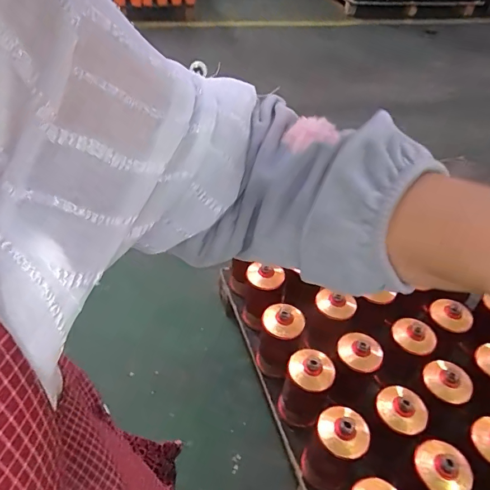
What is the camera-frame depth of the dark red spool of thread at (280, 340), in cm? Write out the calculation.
Edge pixels: (285, 304), (275, 378)
Physical span across the view ~ 16.5 cm
Apparent span = sqrt((285 - 275)**2 + (378 - 304)**2) = 75 px
Focal length ~ 410 px
Depth = focal length * physical span / apparent span = 410 * 16.5 / 75 = 90.2 cm
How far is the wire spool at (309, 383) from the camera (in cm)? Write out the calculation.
Edge pixels: (317, 350), (295, 427)
Physical span across the view ~ 15.9 cm
Apparent span = sqrt((317 - 295)**2 + (427 - 350)**2) = 80 px
Depth = focal length * physical span / apparent span = 410 * 15.9 / 80 = 81.5 cm
